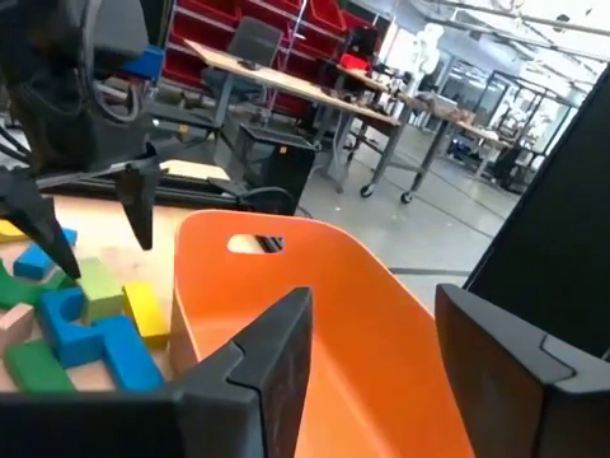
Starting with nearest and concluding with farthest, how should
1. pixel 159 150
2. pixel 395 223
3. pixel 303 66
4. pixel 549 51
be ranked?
pixel 159 150, pixel 395 223, pixel 303 66, pixel 549 51

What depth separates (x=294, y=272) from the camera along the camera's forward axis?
0.441m

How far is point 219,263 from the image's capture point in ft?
1.302

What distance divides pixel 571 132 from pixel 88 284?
1.336 m

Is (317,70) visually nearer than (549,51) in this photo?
Yes

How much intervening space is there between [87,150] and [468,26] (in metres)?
5.699

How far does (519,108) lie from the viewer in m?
4.999

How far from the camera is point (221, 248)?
39.0 centimetres

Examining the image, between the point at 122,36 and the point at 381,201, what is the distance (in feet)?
10.909

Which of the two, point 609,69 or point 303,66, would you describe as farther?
point 303,66

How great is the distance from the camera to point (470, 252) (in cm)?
316.6

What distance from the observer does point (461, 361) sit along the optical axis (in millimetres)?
87

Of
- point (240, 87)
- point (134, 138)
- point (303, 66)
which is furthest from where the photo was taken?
point (303, 66)

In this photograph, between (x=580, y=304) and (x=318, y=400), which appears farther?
(x=580, y=304)

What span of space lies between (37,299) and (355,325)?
10.88 inches

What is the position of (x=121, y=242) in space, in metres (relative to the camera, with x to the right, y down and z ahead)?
(-0.209, 0.015, 0.482)

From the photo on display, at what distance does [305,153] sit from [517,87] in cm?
386.5

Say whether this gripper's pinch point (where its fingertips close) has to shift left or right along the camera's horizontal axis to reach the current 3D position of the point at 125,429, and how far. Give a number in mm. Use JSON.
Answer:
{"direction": "left", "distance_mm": 33}

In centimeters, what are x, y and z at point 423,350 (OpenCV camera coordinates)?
(9.8, 10.0, 33.3)

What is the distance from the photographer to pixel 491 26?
196.34 inches

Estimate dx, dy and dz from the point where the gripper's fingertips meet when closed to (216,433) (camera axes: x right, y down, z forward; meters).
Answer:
(-0.028, 0.006, -0.057)

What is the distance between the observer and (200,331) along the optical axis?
399 mm

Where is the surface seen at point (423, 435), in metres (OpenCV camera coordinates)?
(0.093, 0.161, 0.313)

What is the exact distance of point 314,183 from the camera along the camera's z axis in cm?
332.7

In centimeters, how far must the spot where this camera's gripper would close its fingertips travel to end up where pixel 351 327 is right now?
31.2

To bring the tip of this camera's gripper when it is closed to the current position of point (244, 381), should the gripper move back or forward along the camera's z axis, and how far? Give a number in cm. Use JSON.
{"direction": "back", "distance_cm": 4.5}

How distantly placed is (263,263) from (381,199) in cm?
323.2
